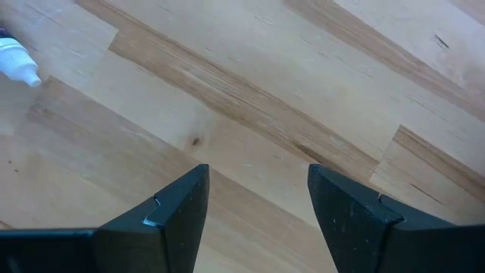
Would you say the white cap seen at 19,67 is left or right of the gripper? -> Left
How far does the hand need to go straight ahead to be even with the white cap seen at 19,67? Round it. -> About 4 centimeters
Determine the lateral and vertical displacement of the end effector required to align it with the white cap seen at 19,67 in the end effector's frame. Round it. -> 13 centimeters to the left, then 4 centimeters up
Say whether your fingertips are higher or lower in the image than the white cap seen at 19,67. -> Lower
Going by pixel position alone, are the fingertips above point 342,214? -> Yes
